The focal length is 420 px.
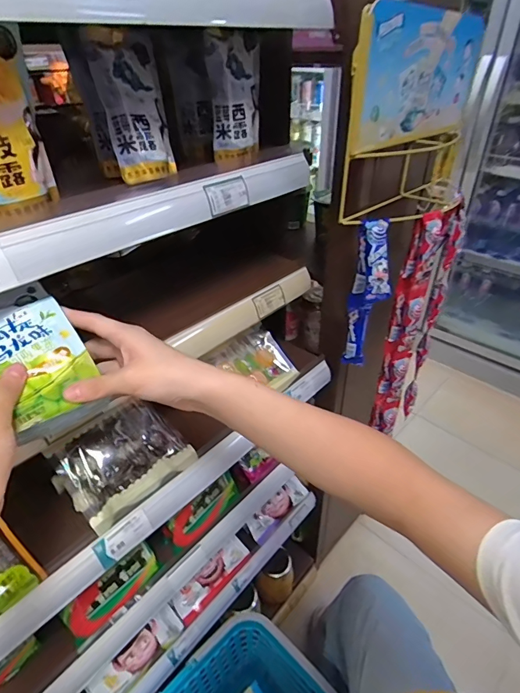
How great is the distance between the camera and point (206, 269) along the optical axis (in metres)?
0.761

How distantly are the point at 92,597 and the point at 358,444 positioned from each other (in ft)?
1.507

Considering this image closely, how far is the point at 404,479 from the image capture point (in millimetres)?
378

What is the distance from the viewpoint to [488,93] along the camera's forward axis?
4.463 feet

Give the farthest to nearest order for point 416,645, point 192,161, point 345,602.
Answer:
point 345,602 → point 416,645 → point 192,161

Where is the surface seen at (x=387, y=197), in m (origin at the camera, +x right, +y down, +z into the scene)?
(0.210, -0.245, 0.683)

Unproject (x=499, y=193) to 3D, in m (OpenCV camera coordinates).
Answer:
(1.056, -0.674, 1.835)

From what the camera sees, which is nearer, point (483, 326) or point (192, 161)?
point (192, 161)

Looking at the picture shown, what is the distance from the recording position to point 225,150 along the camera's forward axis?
0.521 m

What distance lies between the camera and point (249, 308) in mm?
606

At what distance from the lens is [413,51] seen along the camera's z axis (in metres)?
0.527

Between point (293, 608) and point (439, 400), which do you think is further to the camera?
point (439, 400)

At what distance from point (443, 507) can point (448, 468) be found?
158.1 centimetres

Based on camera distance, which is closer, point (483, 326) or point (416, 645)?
point (416, 645)

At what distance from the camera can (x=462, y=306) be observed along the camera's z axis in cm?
207.6

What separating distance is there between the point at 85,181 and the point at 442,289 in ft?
2.070

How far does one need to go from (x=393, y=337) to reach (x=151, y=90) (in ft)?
1.683

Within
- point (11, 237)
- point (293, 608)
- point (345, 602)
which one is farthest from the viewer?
point (293, 608)

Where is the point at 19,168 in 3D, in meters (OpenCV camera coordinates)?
(-0.201, -0.149, 0.348)

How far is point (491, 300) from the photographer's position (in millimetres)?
2033

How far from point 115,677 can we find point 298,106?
2.196 metres

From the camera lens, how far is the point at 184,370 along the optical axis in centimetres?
36.6

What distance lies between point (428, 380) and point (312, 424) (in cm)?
150.4
